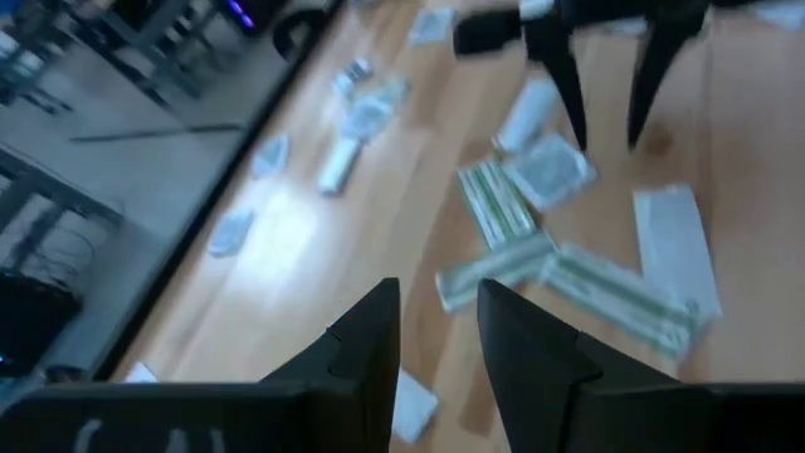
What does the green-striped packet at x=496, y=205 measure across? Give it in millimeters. around 38 millimeters
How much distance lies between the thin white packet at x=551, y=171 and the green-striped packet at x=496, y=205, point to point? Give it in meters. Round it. around 0.05 meters
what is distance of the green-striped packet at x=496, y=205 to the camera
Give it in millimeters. around 322 millimeters
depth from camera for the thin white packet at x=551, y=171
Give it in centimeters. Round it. around 32 centimeters
